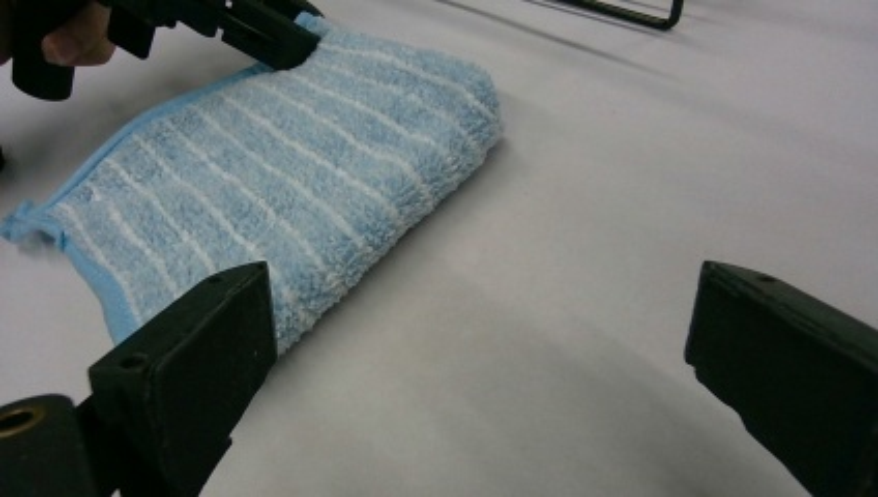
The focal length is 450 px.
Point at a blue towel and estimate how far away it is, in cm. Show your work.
Position in the image: (282, 170)
Edge pixels: (106, 313), (446, 56)
Size in pixels = sqrt((446 - 106)**2 + (313 - 56)**2) = 426 px
Actual size ~ 15.3 cm
Depth = focal length * actual size / size in pixels = 450 * 15.3 / 426 = 16.2 cm
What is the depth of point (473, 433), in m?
0.124
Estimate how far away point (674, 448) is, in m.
0.111
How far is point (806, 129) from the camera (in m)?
0.154
